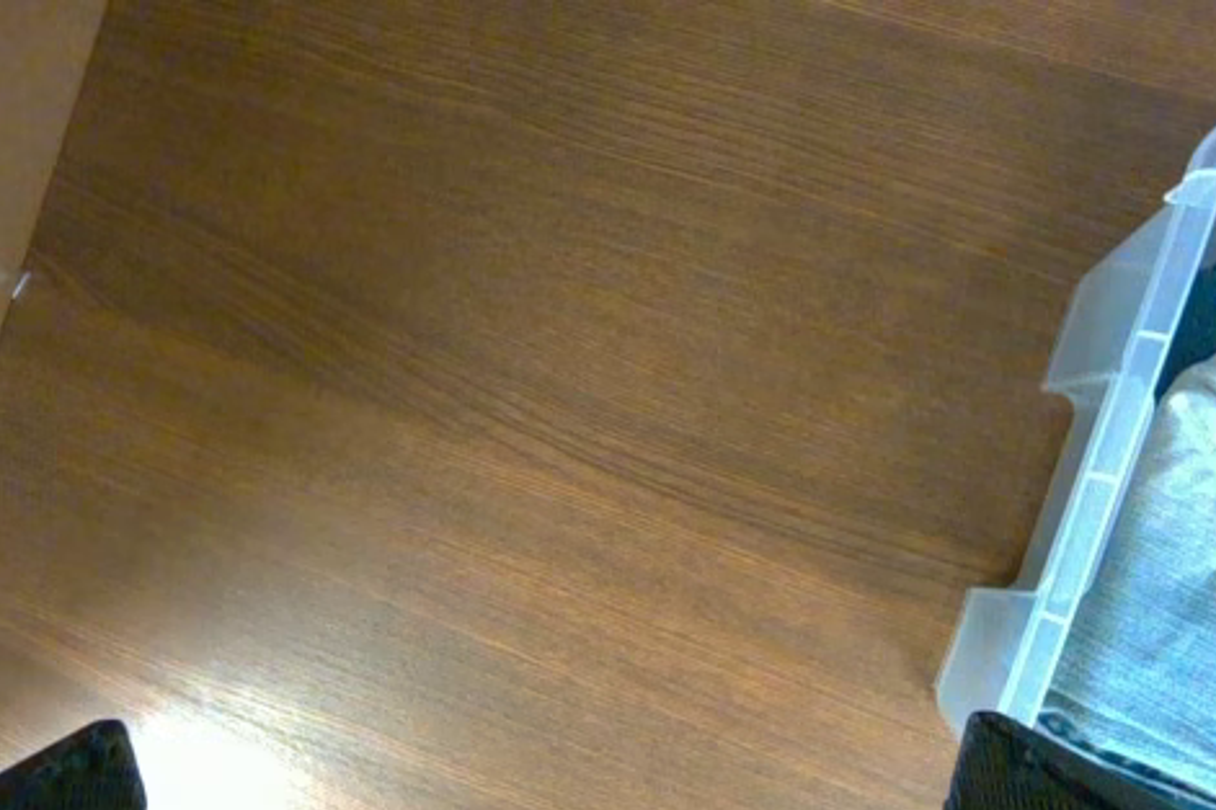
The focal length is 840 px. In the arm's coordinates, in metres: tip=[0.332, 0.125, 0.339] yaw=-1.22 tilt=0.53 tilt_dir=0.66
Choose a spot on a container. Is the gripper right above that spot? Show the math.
Container: pixel (1121, 465)
Spot straight below the gripper: (675, 563)
Error right in the picture ≈ 0.161 m
Error up in the picture ≈ 0.044 m
Picture right, in the arm's axes = (cos(yaw), sin(yaw)) = (cos(-1.22), sin(-1.22)) = (0.344, -0.939)
Picture up, in the arm's axes = (-sin(yaw), cos(yaw)) = (0.939, 0.344)
Move = error right × picture right + error up × picture up = 0.161 × (0.344, -0.939) + 0.044 × (0.939, 0.344) = (0.097, -0.136) m
Goal = tip + move = (0.332, 0.125) + (0.097, -0.136) = (0.429, -0.011) m
Length of the move = √(0.097² + (-0.136)²) = 0.167 m
Lined up (within 0.02 m)? 0.167 ≥ 0.02, so no
